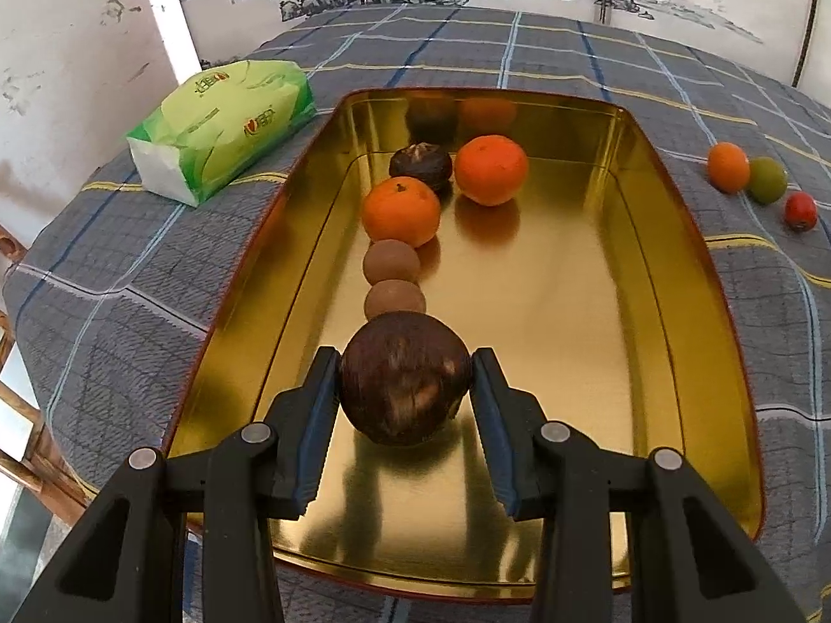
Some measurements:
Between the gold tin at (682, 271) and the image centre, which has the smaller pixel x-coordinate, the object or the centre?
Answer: The centre.
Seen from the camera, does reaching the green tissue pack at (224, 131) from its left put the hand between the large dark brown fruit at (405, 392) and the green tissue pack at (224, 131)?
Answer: No.
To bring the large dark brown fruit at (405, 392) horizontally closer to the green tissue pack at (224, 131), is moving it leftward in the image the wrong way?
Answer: No.
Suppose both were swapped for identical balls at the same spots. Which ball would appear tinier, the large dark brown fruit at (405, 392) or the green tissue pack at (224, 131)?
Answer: The green tissue pack.
